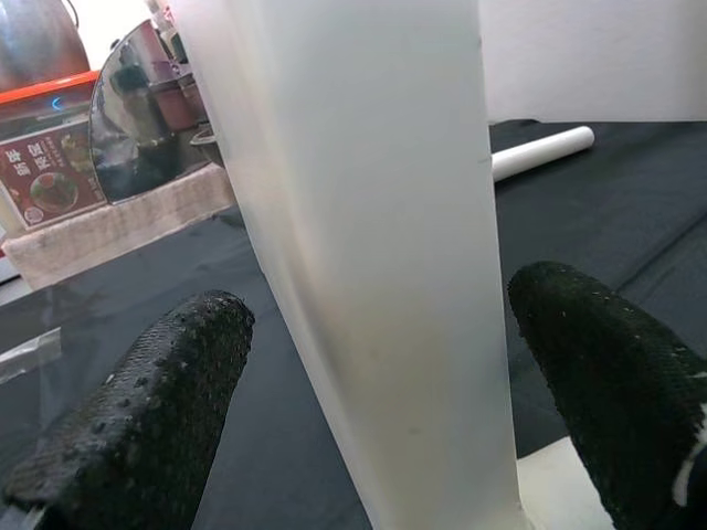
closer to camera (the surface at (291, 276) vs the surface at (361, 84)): The surface at (361, 84)
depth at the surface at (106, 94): 1015mm
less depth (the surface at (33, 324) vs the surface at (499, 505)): The surface at (499, 505)
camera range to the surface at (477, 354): 96mm
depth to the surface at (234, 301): 99mm
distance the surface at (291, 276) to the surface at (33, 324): 524mm
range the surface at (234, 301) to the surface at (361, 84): 54mm
